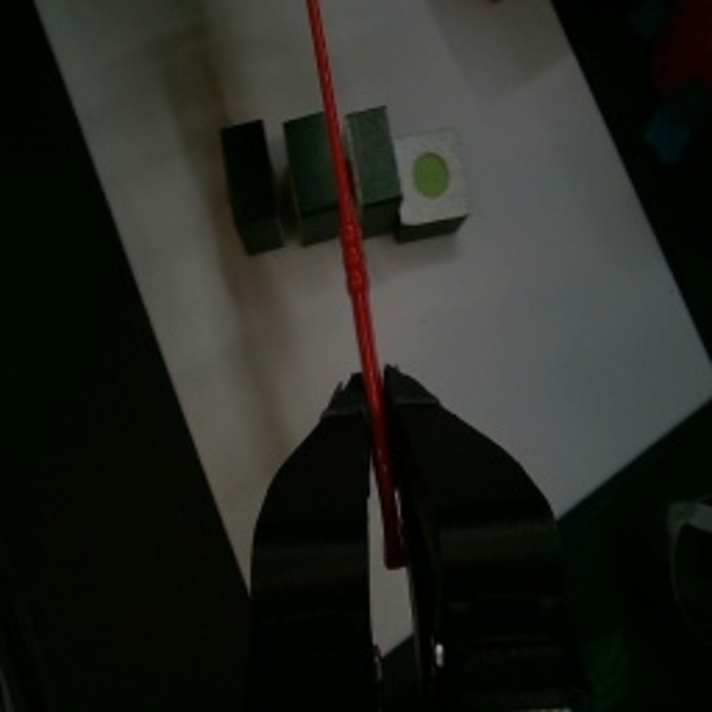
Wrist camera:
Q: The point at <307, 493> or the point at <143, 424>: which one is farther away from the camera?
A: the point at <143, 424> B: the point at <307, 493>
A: A: the point at <143, 424>
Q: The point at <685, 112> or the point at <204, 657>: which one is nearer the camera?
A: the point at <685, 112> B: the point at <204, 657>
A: B: the point at <204, 657>
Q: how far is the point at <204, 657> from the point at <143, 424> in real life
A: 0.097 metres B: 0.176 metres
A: A: 0.097 metres
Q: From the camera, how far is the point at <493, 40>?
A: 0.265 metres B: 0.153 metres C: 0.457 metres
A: A: 0.265 metres
